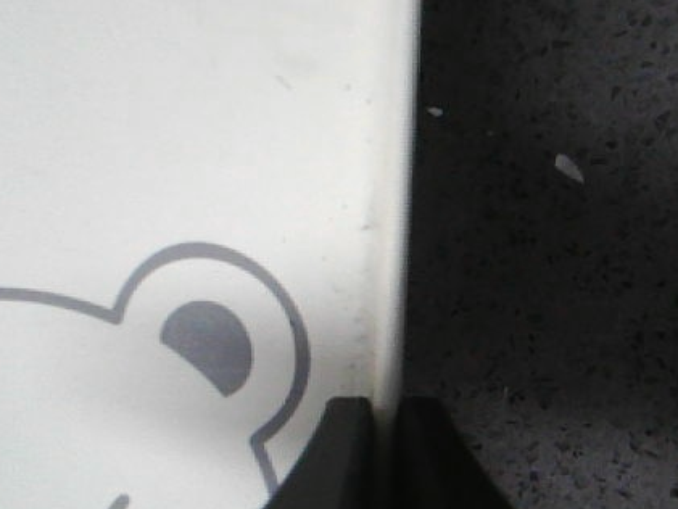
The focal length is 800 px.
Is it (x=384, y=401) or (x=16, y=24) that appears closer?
(x=384, y=401)

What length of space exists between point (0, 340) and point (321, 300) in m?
0.064

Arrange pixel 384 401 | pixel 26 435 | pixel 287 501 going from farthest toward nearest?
1. pixel 26 435
2. pixel 384 401
3. pixel 287 501

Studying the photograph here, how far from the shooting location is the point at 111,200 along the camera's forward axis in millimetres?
163

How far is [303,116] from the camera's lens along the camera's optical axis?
153 mm

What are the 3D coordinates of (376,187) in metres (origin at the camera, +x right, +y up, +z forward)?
(0.007, 0.012, 0.143)

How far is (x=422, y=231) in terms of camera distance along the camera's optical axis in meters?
0.175

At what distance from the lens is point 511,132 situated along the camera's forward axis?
0.542 feet

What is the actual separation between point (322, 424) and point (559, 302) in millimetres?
81

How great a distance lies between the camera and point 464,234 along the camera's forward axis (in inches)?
6.78

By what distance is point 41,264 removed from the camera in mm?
161

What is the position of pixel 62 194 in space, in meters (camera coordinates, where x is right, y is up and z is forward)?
(-0.056, 0.012, 0.166)

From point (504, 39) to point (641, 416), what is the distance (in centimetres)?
8.4

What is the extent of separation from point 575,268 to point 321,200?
0.188ft

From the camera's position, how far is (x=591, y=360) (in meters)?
0.168

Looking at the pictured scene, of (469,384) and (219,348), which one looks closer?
(219,348)

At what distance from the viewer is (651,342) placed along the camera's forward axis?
16.4 centimetres

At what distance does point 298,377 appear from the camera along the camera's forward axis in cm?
14.0

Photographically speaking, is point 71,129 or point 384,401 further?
point 71,129

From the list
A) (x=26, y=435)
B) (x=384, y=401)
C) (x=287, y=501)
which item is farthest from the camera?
(x=26, y=435)

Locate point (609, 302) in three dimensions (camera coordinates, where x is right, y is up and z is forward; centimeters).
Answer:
(5.7, -1.0, 16.6)

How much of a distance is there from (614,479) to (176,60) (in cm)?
12.5
